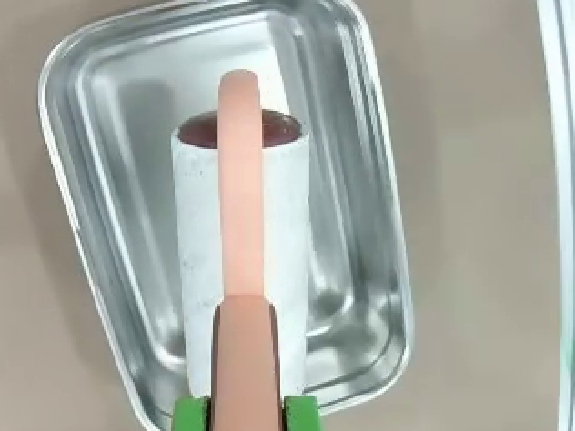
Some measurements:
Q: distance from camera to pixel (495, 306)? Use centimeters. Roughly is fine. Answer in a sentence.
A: The distance from the camera to pixel (495, 306) is 36 cm.
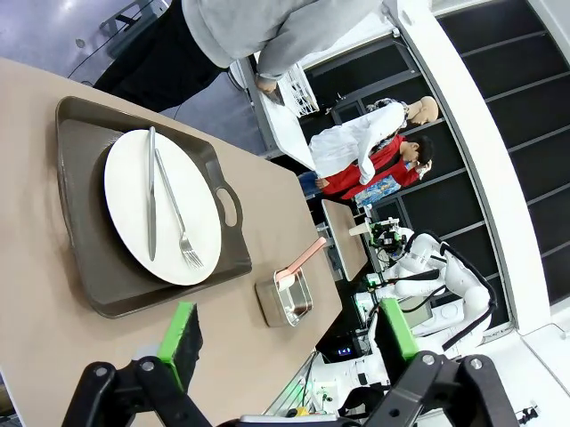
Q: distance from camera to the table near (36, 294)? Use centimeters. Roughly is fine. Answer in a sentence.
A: The distance from the camera to the table near (36, 294) is 25 cm.
